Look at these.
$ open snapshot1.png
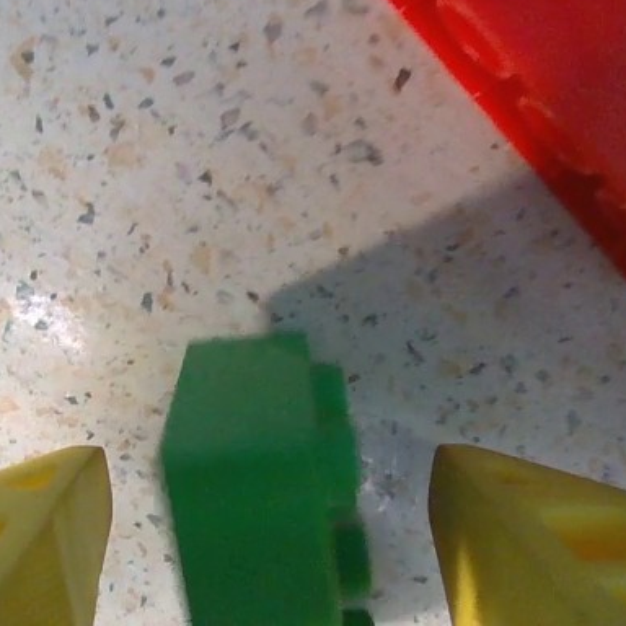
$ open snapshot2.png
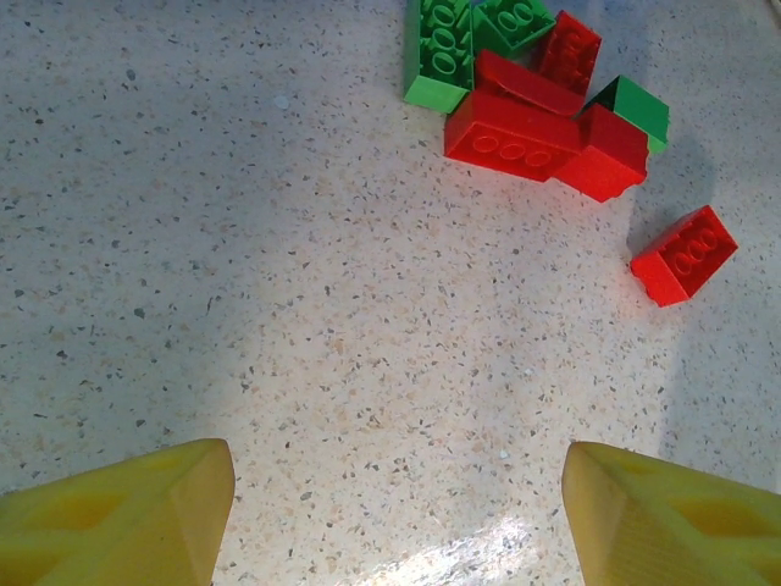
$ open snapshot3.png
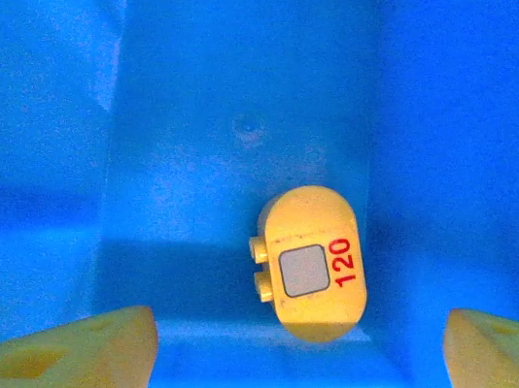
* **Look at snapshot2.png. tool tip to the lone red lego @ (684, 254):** 9.6 inches.
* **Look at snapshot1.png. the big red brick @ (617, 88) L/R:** Right.
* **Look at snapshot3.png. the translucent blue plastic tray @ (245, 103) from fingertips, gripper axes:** Left 1.0 inches / up 1.1 inches / forward 4.4 inches.
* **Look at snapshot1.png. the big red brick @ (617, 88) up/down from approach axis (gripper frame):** Up 2.3 inches.
